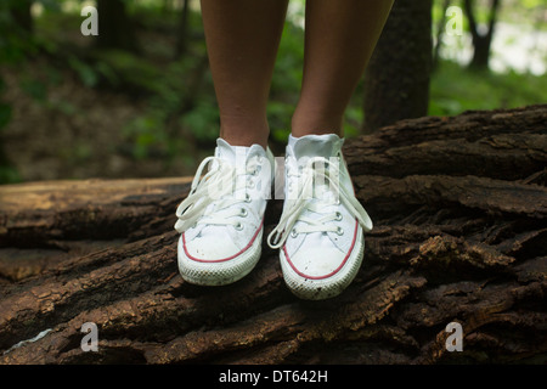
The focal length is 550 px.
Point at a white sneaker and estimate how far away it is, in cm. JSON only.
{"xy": [319, 220], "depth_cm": 65.0}
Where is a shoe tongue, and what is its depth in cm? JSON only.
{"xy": [317, 146], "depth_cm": 66.3}
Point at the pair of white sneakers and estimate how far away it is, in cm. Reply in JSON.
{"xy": [297, 231], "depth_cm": 64.9}
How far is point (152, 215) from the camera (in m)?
0.79
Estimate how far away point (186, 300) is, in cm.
64.4
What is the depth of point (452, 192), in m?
0.70
